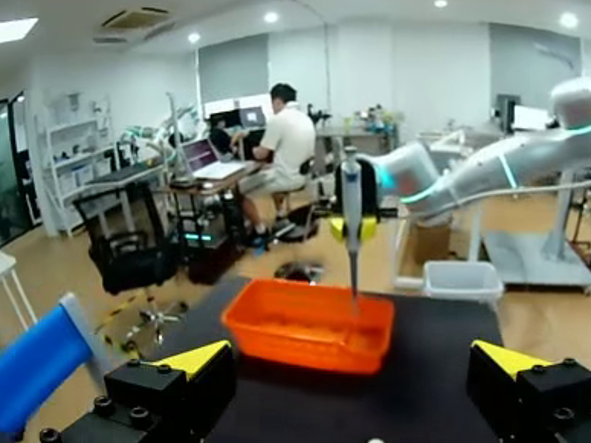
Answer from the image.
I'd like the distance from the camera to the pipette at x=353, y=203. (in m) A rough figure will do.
Approximately 0.4 m.
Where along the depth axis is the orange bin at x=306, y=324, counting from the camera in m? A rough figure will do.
Approximately 0.7 m.
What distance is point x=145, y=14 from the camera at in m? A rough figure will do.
Approximately 3.1 m.
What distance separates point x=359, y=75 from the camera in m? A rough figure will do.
Approximately 4.6 m.
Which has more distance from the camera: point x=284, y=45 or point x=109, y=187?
Point x=284, y=45.
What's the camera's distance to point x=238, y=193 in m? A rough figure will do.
Approximately 2.7 m.
